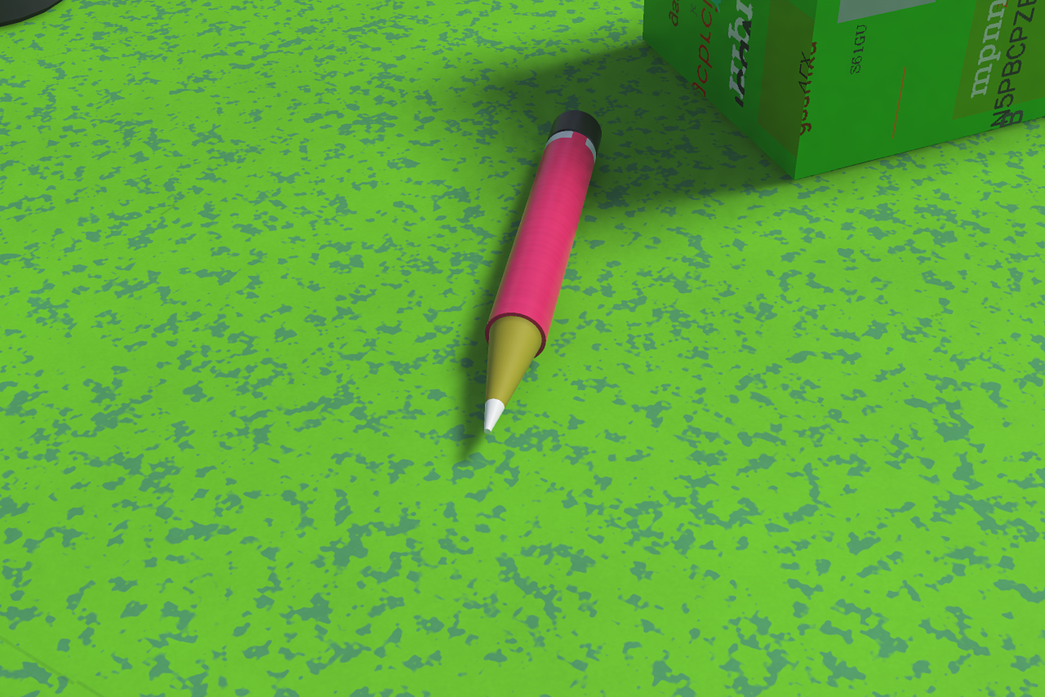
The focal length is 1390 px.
<question>Okay, the point at (670, 64) versus the marker at (539, 258): which one's closer to the camera?</question>
<answer>the marker at (539, 258)</answer>
<question>Okay, the point at (545, 252) versus the point at (729, 61): which one's closer to the camera?</question>
<answer>the point at (545, 252)</answer>
<question>Okay, the point at (95, 20) versus the point at (549, 146): which one's closer to the camera?</question>
<answer>the point at (549, 146)</answer>
